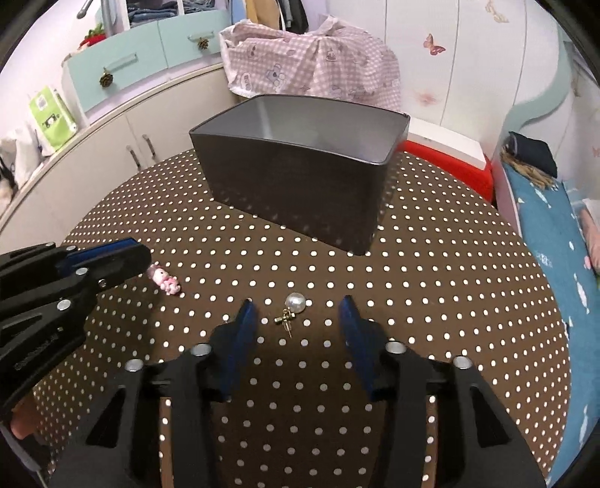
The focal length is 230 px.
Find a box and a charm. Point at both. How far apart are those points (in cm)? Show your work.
Box: pixel (311, 165), depth ≈ 11.6 cm
Charm: pixel (294, 302), depth ≈ 12.5 cm
Gap in the image plane ≈ 7.3 cm
Depth gap = 12.5 - 11.6 = 0.9 cm
Straight-line distance = √(gap in the image plane² + depth gap²) = √(7.3² + 0.9²) = 7.4 cm
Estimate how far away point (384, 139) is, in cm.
13.2
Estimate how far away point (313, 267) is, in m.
0.15
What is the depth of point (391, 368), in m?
0.07
